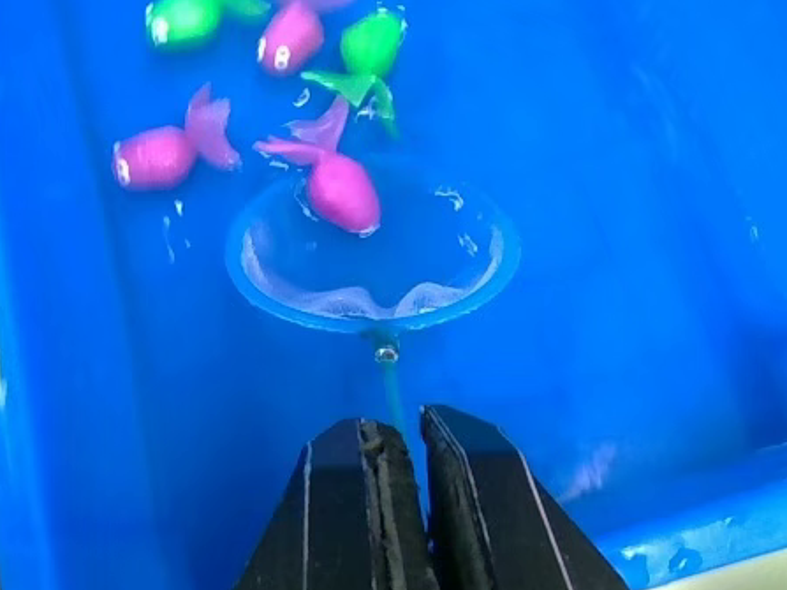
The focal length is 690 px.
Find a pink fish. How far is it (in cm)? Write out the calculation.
Location: (155, 157)
Edge pixels: (114, 159), (226, 124)
Apparent span = sqrt((226 - 114)**2 + (159 - 124)**2) = 117 px
True span ~ 3.3 cm
Depth = focal length * true span / apparent span = 690 * 3.3 / 117 = 19.5 cm
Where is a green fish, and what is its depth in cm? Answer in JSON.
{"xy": [370, 41], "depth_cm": 20.0}
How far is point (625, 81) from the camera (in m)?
0.210
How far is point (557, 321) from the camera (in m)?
0.191
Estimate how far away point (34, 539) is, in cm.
11.1
